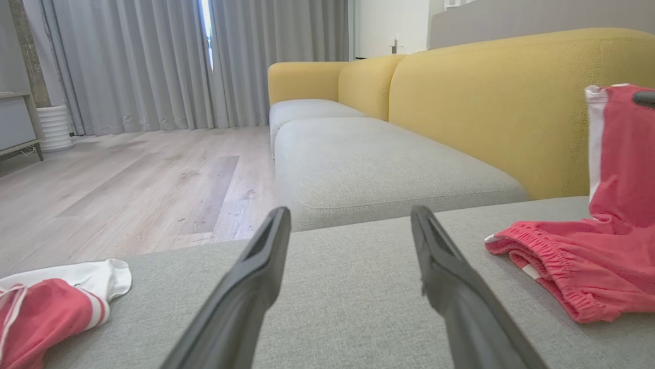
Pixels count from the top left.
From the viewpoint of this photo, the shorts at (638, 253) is 0.25m away.
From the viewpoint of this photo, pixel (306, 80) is 2.74m away.
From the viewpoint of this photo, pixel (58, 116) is 2.62m away.
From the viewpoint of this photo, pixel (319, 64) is 2.76m away.
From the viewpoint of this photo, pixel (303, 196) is 0.65m away.
